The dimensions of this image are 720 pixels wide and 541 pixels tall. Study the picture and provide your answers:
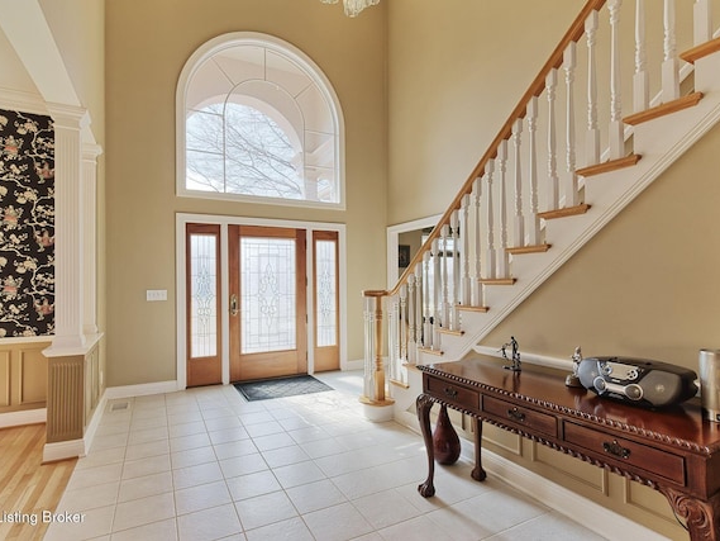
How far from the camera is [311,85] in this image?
18.0ft

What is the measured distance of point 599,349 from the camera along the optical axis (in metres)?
2.03

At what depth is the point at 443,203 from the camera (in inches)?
185

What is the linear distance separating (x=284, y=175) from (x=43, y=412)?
3694 mm

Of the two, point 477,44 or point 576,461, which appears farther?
point 477,44

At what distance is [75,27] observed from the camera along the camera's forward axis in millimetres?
2685

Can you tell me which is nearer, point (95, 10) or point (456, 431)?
point (456, 431)

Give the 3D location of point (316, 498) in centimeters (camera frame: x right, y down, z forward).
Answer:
(-26, 137, 232)

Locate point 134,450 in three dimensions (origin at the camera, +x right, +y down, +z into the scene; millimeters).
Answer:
(-1743, 1388, 2944)

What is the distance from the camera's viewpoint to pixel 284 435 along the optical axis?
10.7 feet

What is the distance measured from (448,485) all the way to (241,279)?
11.1 ft

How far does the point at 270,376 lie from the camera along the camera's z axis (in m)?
5.00

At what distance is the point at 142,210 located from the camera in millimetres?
4333

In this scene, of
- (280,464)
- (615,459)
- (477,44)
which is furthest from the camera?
(477,44)

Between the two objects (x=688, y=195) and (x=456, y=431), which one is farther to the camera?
(x=456, y=431)

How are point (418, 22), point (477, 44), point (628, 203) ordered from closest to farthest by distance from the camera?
point (628, 203) < point (477, 44) < point (418, 22)

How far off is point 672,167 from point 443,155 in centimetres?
314

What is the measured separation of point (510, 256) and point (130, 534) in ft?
8.69

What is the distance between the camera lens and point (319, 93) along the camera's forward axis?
552cm

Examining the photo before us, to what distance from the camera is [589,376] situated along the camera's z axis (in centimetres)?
177

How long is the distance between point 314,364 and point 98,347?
2559 millimetres

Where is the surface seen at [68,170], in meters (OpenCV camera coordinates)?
(-2.18, -0.75, 2.84)

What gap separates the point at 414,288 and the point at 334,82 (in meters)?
3.67
